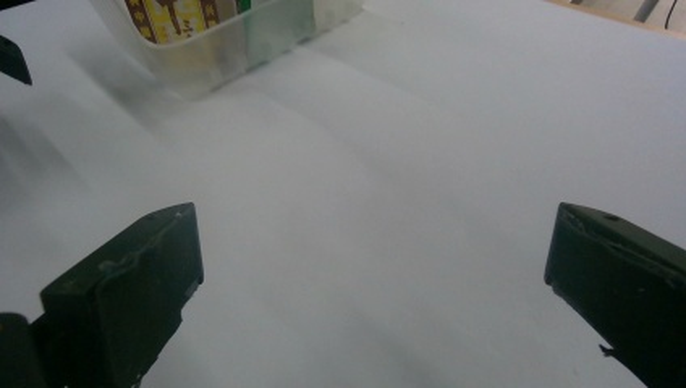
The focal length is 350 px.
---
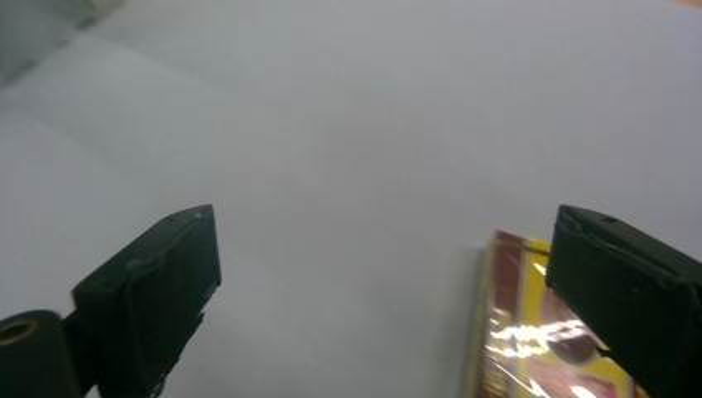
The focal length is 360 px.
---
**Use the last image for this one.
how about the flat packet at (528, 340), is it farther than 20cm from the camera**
no

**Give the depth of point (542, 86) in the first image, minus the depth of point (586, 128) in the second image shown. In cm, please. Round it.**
8cm

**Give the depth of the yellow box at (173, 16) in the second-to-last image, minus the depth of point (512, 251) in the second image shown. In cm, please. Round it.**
11cm

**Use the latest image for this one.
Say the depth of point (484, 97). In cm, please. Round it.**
21cm

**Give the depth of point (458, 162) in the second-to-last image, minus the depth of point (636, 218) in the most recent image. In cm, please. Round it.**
6cm

